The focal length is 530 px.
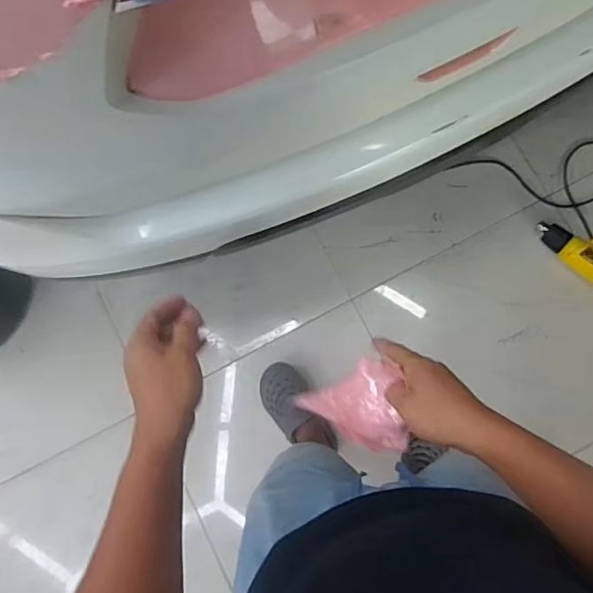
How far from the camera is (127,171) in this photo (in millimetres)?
750

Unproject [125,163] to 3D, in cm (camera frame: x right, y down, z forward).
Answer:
(-22.6, -18.1, 73.4)

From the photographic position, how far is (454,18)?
2.135ft

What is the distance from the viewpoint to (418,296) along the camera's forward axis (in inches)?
55.53

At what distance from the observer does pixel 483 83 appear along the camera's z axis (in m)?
0.757

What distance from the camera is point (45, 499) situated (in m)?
1.636

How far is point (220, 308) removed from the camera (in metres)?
1.418

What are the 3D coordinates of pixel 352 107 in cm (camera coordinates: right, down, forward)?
(8.1, -26.9, 74.7)

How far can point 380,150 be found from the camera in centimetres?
81.3

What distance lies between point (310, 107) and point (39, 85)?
0.327m

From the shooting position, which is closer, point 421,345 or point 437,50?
point 437,50

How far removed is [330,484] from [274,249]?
802 mm

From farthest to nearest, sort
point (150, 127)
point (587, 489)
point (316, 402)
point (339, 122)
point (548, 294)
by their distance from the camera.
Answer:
point (548, 294), point (339, 122), point (150, 127), point (316, 402), point (587, 489)

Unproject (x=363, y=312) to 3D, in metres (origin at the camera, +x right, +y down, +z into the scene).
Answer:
(0.186, 0.039, 1.432)

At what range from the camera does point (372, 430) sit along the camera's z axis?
1.814ft

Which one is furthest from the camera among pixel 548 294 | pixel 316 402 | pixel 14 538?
pixel 14 538

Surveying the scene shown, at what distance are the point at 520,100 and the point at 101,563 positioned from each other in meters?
0.804

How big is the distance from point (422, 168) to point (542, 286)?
0.640 metres

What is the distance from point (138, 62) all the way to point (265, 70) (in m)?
0.157

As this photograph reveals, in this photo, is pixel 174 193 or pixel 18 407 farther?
pixel 18 407

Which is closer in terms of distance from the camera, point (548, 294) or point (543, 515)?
point (543, 515)

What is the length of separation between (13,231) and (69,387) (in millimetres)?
948

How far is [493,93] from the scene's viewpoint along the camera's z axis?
772 mm
